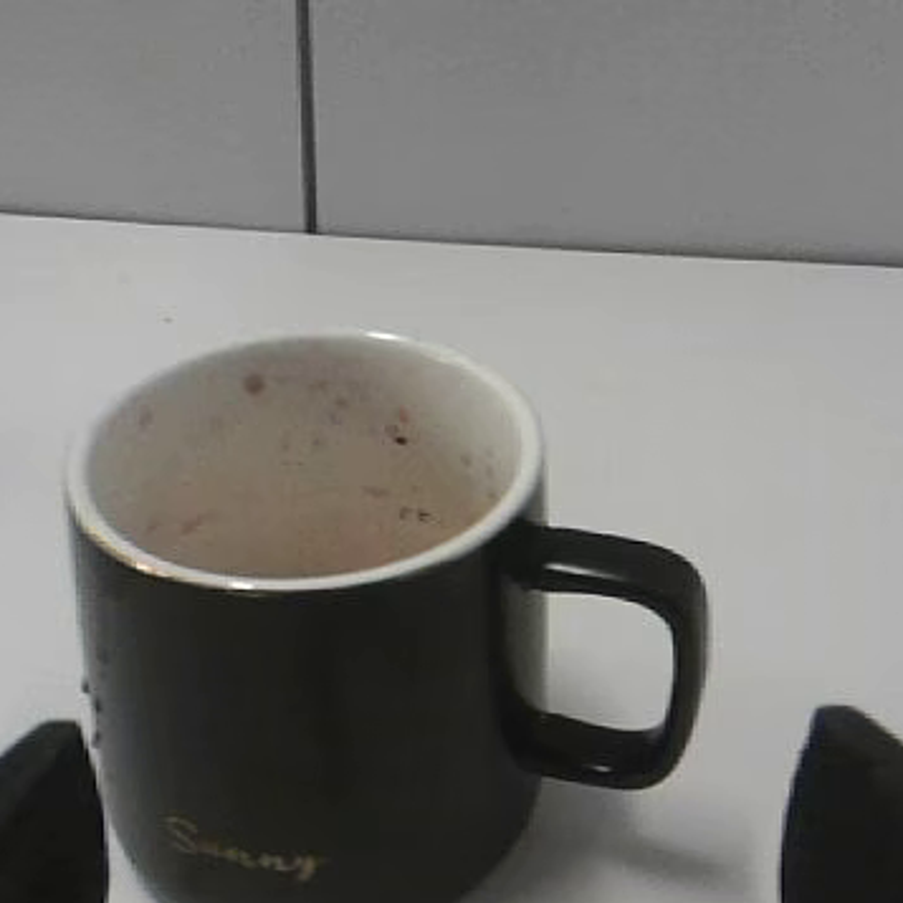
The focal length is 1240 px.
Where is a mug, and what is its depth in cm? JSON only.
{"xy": [317, 555], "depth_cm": 26.7}
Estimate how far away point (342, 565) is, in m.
0.268
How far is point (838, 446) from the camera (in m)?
0.368
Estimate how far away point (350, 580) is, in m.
0.183
